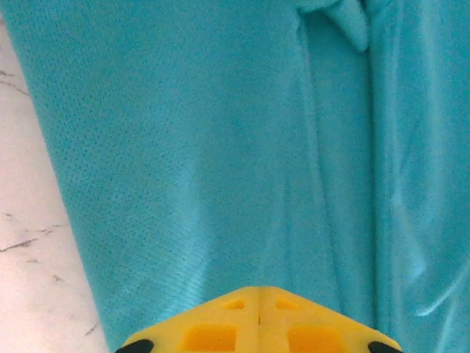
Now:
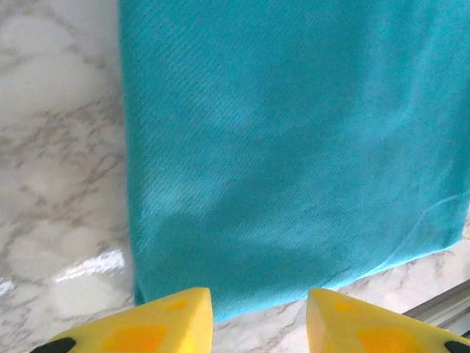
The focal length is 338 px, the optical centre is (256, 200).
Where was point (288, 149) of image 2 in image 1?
out of view
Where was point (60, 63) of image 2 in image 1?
out of view
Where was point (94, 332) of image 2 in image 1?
on the gripper
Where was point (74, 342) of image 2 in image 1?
on the gripper
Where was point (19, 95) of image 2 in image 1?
out of view
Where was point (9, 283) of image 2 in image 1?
out of view
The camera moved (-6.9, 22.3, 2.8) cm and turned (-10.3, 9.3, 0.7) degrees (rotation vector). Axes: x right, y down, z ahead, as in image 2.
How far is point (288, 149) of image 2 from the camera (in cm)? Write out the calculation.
In image 1: out of view, so can't triangulate
Estimated depth ≈ 14.2 cm
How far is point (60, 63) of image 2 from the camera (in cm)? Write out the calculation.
In image 1: out of view, so can't triangulate
Estimated depth ≈ 10.1 cm
